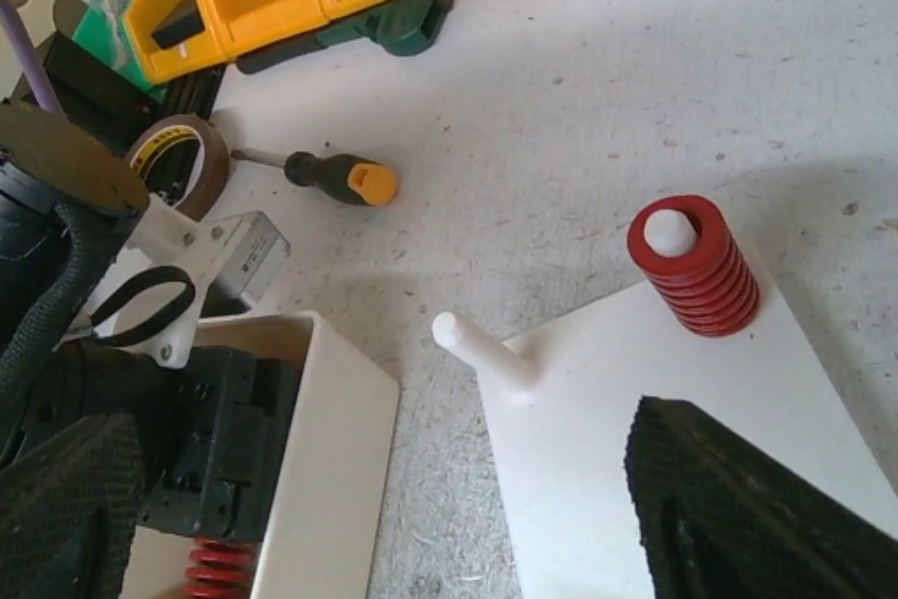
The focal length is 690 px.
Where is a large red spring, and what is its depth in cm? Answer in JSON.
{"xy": [708, 286], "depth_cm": 21.5}
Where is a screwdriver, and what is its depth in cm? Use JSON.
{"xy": [353, 180], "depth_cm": 39.2}
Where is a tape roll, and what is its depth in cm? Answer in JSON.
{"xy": [168, 133], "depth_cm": 56.2}
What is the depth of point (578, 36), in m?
0.377
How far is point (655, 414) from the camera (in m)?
0.092
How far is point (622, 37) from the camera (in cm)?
35.7
